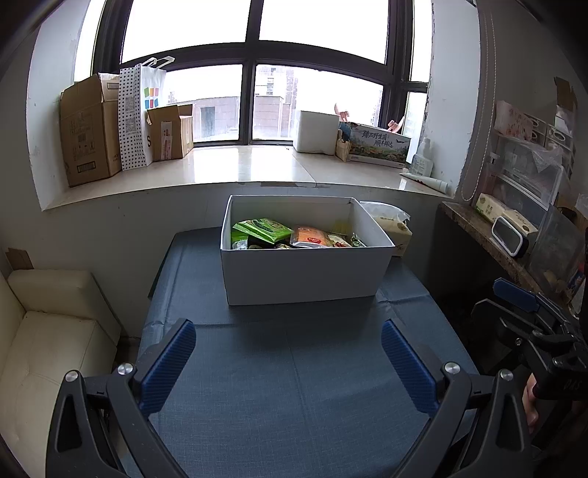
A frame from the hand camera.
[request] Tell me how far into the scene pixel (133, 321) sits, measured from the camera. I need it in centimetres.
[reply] 73.7cm.
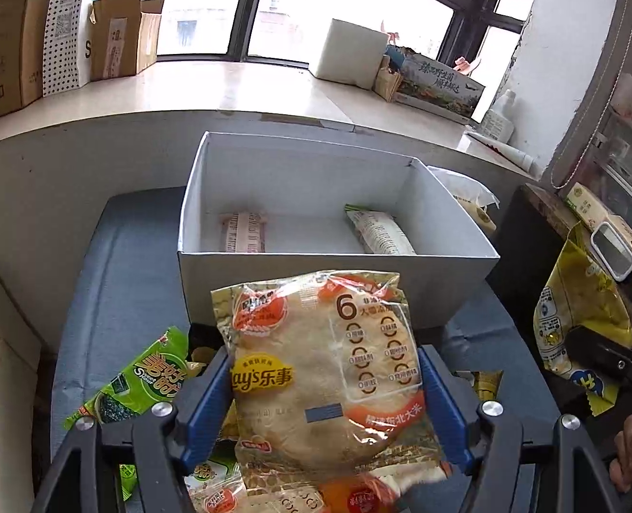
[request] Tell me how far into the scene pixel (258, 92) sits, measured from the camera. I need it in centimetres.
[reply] 44.5cm.
